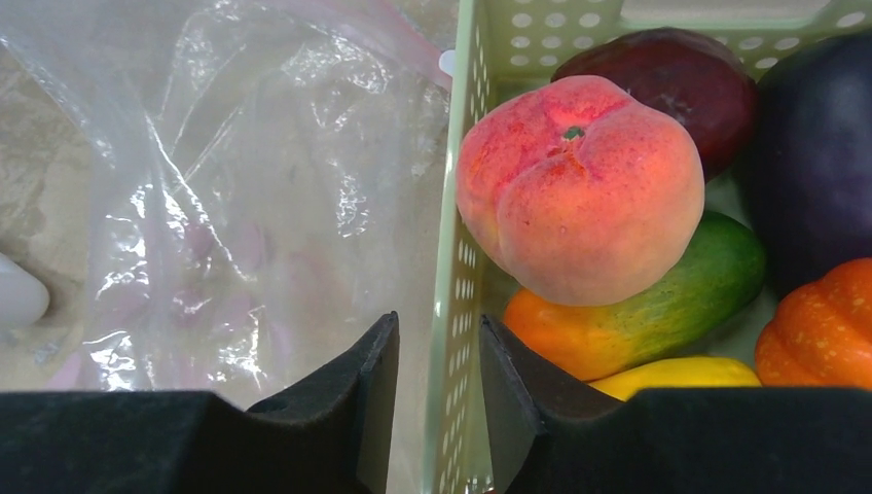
The image puts the food seen at [582, 185] at a depth of 12 centimeters.
The distance of the pale green basket seen at [518, 35] from the food seen at [582, 185] is about 12 centimeters.
The true width of the food seen at [582, 185] is 8 centimeters.
